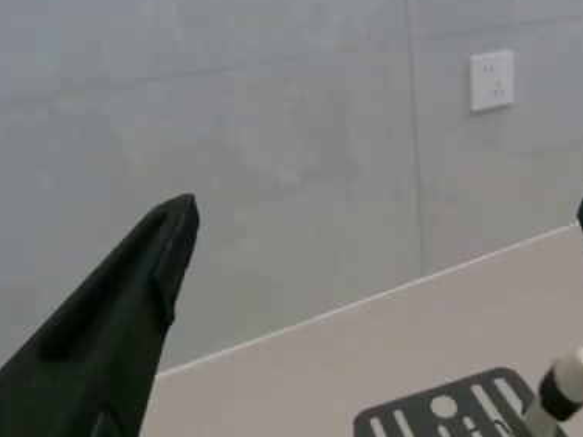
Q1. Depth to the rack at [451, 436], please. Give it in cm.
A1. 28.4 cm

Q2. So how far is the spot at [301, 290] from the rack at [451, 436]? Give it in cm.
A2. 48.8 cm

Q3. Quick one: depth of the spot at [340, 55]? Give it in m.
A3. 0.698 m

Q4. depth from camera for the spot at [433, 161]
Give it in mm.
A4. 801 mm

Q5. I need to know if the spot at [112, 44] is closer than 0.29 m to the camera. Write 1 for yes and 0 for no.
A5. 0

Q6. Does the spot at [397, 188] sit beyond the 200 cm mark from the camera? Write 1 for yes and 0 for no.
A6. 0

